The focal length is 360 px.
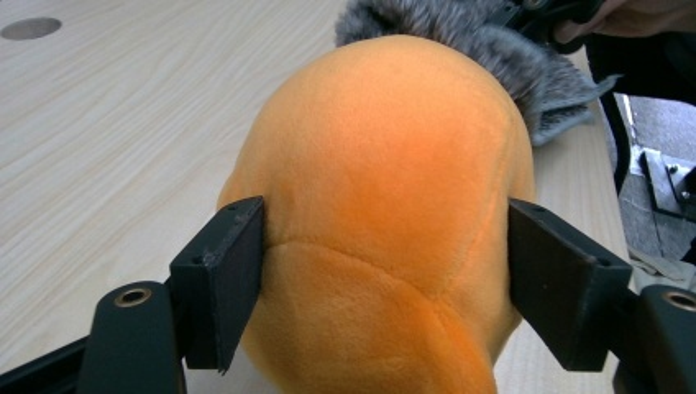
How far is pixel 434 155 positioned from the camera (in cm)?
7.9

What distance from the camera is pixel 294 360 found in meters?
0.08

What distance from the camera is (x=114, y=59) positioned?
1.009ft

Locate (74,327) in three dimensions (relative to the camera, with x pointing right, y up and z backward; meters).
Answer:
(-0.123, -0.059, -0.159)

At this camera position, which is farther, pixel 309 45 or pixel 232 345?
pixel 309 45

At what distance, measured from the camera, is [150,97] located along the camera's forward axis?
27.5 centimetres

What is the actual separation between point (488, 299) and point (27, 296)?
0.20 meters

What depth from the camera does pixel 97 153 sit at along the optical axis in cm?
23.2

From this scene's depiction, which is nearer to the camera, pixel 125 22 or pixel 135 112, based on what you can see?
pixel 135 112

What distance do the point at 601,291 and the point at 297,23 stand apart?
0.38 metres

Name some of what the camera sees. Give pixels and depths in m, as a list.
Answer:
- plush toy (386, 164): 0.078 m

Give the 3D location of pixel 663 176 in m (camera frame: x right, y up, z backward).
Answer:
(1.098, 0.072, -1.229)

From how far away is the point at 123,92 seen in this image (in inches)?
10.92

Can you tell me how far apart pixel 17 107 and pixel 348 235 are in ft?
1.03

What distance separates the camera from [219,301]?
65 millimetres

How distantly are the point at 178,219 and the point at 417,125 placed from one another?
0.546 feet

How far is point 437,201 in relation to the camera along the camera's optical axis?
3.06 inches
